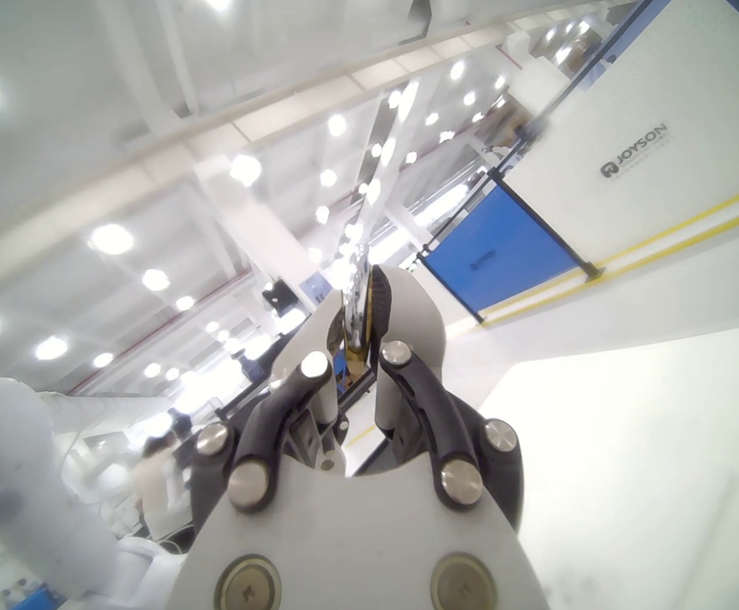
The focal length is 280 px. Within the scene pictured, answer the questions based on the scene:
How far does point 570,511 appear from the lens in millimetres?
338

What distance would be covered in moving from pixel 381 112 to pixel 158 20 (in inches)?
133.65

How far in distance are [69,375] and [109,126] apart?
4035 mm

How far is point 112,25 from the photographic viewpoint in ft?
6.53

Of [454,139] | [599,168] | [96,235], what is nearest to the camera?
[599,168]

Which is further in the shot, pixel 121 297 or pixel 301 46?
pixel 121 297

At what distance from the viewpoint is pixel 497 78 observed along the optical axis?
214.89 inches

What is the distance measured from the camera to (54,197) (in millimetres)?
2546

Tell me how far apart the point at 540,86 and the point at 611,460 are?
702.7cm

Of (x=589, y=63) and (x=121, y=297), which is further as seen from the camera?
(x=121, y=297)

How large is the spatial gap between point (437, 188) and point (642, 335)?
6.05 meters

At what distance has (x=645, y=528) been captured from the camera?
259 mm

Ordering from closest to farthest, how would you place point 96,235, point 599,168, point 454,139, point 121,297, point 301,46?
point 599,168 → point 96,235 → point 301,46 → point 121,297 → point 454,139

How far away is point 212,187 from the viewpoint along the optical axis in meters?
3.15

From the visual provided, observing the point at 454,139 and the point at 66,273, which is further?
the point at 454,139

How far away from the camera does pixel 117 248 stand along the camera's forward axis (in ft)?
10.67

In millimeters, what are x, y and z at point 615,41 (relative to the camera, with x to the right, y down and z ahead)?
(1269, -1348, 1253)

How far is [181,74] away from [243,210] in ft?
5.03

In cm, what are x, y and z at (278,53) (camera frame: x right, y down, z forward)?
(-112.6, -310.1, 318.9)

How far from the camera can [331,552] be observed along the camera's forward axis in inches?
1.91

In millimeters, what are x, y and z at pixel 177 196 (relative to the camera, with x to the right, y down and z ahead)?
(-2427, -1360, 3374)

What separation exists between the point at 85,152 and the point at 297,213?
2.98 m

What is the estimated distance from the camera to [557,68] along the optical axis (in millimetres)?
4922
